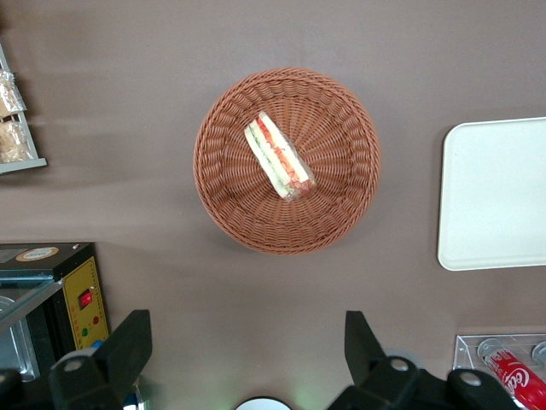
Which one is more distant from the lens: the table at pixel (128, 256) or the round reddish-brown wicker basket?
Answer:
The table
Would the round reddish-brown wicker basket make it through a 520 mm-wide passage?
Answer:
Yep
